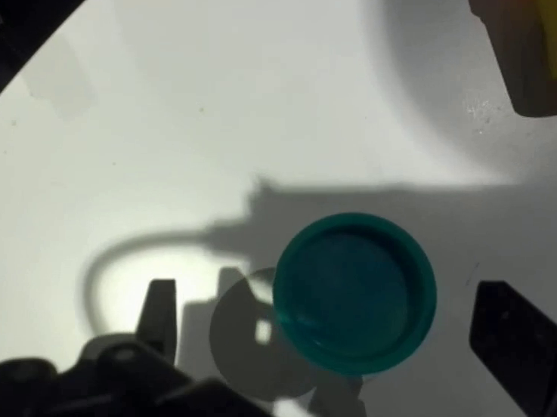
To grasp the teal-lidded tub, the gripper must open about 5.2 cm.
